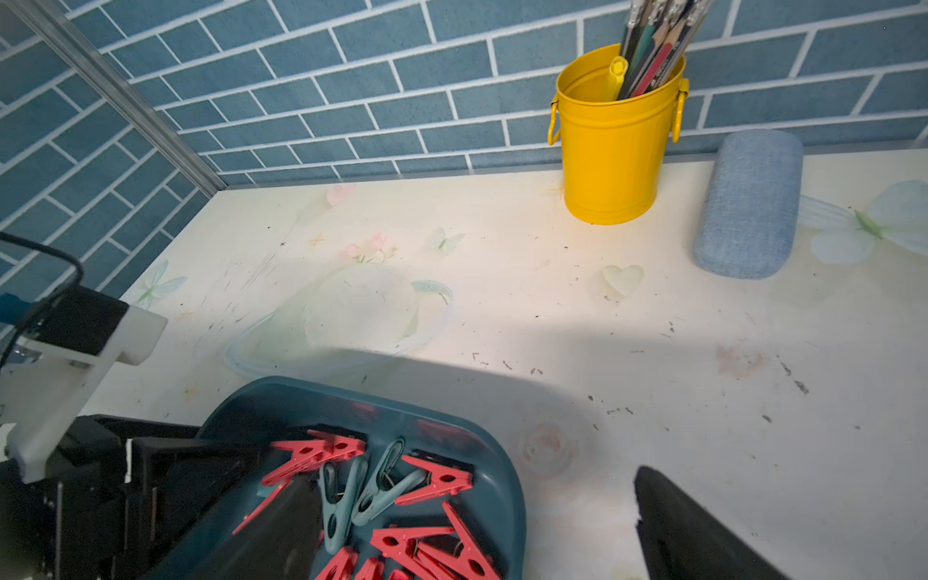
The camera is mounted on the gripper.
wrist view, how much up or down to line the jaws with the dull teal clothespin seen at x=378, y=496 (mm)?
Down: 135 mm.
Tell me the sideways offset of the dull teal clothespin seen at x=378, y=496 relative to the end effector. [mm]
Left: 66 mm.
Tell me the sideways distance I'd have to cover to line up with the red clothespin seen at x=449, y=480. [mm]
Left: 15 mm.
